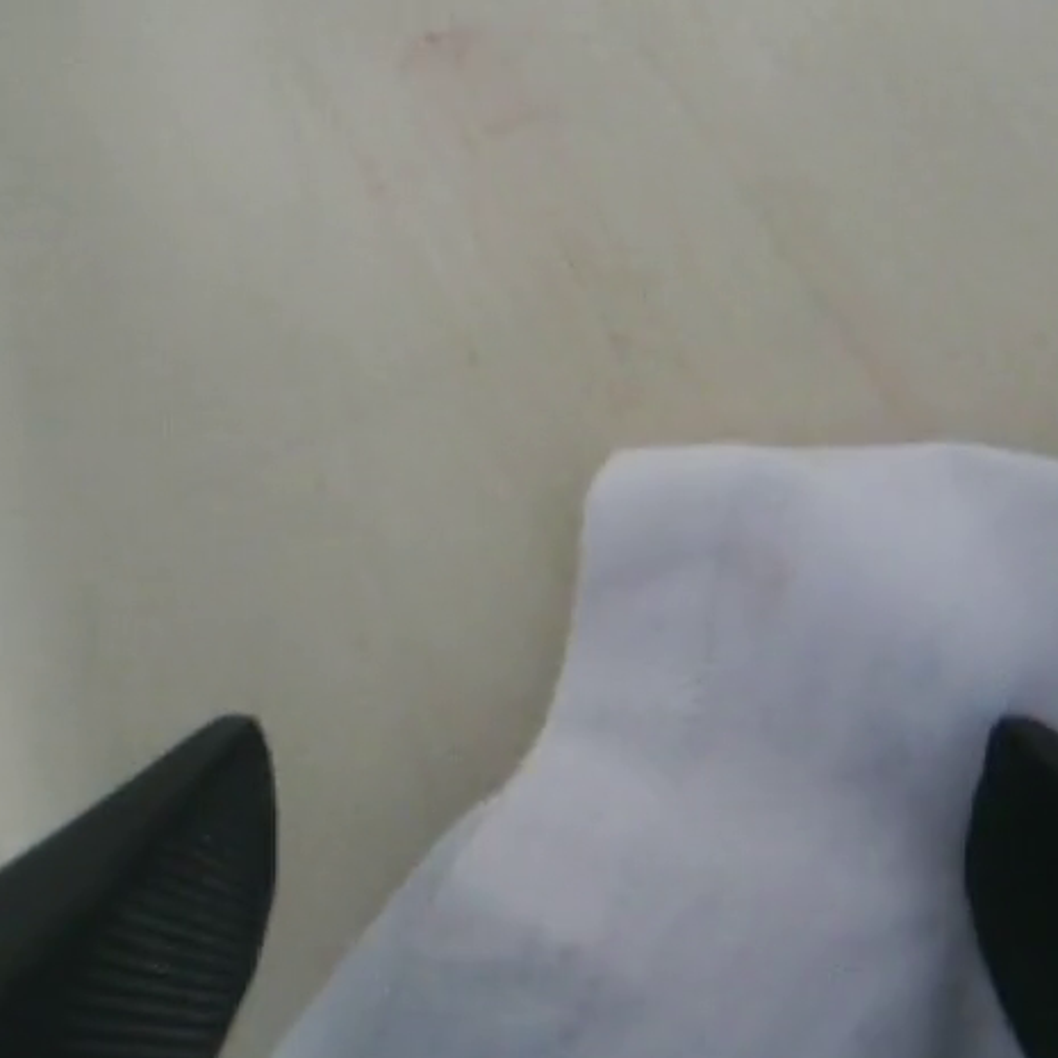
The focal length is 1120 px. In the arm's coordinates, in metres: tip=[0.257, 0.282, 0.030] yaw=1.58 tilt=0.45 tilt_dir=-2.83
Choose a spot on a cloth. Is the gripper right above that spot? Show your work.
Cloth: at (704, 897)
Where the gripper would land: (645, 784)
Gap right in the image ≈ 0.007 m
Gap up in the image ≈ -0.011 m
Image right, in the arm's axes = (cos(yaw), sin(yaw)) = (cos(1.58), sin(1.58)) = (-0.009, 1.000)
Image up, in the arm's axes = (-sin(yaw), cos(yaw)) = (-1.000, -0.009)
Move = gap right × image right + gap up × image up = 0.007 × (-0.009, 1.000) + (-0.011) × (-1.000, -0.009) = (0.011, 0.007) m
Goal = tip + move = (0.257, 0.282) + (0.011, 0.007) = (0.268, 0.289) m
Length of the move = √(0.011² + 0.007²) = 0.013 m
Lined up (within 0.02 m)? 0.013 < 0.02, so yes
